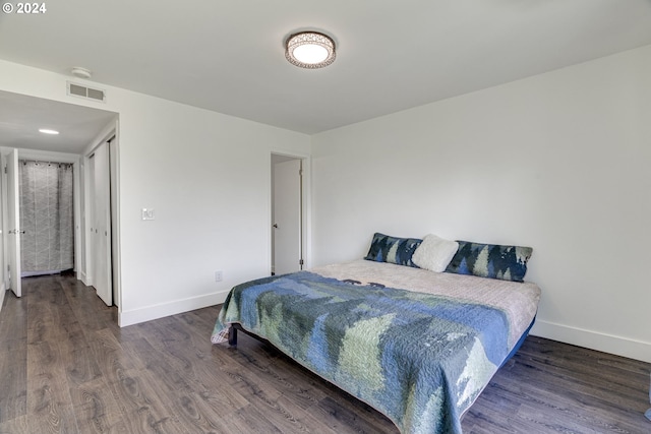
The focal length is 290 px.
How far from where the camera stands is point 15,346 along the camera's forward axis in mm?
2527

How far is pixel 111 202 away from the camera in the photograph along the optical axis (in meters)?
3.53

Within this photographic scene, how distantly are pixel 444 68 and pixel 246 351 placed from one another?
292 cm

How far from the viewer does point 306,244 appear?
4.73 metres

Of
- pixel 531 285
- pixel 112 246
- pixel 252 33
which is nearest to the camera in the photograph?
pixel 252 33

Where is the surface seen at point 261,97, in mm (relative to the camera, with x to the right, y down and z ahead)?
(-671, -1267, 3105)

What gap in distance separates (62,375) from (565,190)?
13.8 ft

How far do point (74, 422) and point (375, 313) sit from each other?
1805 mm

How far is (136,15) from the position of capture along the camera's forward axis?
5.88 feet

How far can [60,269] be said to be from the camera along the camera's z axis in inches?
208

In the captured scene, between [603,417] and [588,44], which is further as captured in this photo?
[588,44]

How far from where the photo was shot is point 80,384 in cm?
200

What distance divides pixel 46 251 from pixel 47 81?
4.00 metres

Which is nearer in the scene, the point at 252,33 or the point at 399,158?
the point at 252,33

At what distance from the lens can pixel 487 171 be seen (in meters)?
2.96

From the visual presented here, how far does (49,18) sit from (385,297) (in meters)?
2.81

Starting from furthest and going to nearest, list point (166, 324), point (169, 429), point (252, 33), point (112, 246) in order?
point (112, 246), point (166, 324), point (252, 33), point (169, 429)

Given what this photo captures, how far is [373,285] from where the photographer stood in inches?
96.9

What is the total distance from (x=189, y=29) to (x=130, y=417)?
2.41 metres

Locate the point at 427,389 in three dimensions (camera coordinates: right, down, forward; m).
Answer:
(0.44, 0.75, 1.27)

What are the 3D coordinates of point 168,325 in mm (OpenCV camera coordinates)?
(-1597, 1106, 2990)

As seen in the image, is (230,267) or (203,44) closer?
(203,44)

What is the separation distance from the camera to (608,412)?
1.72 meters
